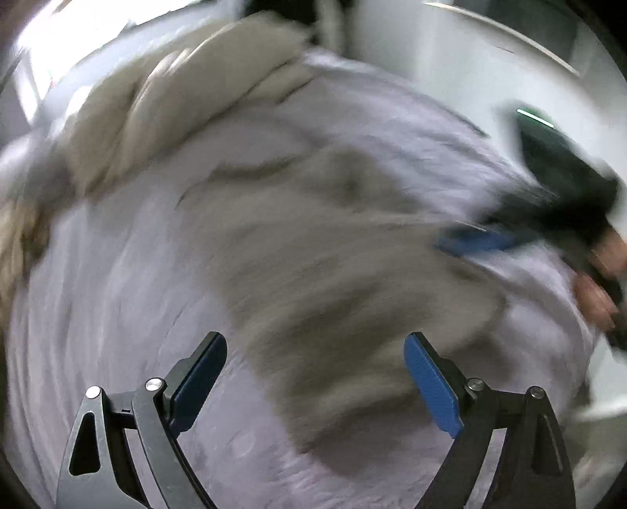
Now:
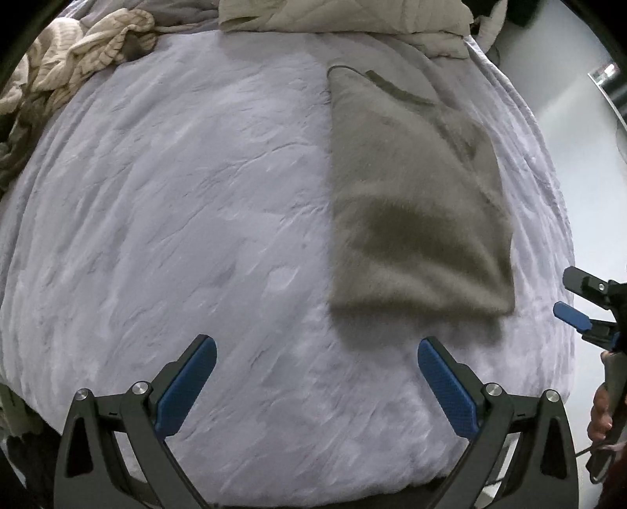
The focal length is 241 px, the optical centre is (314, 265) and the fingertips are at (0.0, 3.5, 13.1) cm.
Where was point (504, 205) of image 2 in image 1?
[419, 215]
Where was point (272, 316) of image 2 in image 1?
[254, 475]
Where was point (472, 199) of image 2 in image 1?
[380, 241]
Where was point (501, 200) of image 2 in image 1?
[411, 214]
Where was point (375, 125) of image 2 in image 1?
[235, 246]
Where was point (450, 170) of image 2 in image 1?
[338, 230]
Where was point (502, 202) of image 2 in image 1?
[415, 214]
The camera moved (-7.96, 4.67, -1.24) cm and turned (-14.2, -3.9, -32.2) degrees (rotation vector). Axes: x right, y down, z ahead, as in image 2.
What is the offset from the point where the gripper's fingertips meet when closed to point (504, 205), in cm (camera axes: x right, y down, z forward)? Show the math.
In image 1: (419, 215)
Lens distortion: too large to triangulate
Estimated depth ≈ 20.5 cm
Right of the camera ≈ 21.6 cm
Down from the camera ≈ -6.8 cm
From the fingertips = (right, down, depth) - fingertips = (21.6, -6.8, 20.5) - (0.0, 3.5, 13.1) = (21.6, -10.3, 7.4) cm
Between the fingers? no
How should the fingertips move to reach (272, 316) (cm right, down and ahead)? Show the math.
In image 1: (254, 475)
Lens distortion: too large to triangulate
Estimated depth ≈ 19.1 cm
Right of the camera ≈ -3.4 cm
Down from the camera ≈ 4.2 cm
From the fingertips = (right, down, depth) - fingertips = (-3.4, 4.2, 19.1) - (0.0, 3.5, 13.1) = (-3.4, 0.7, 6.0) cm
Between the fingers? no
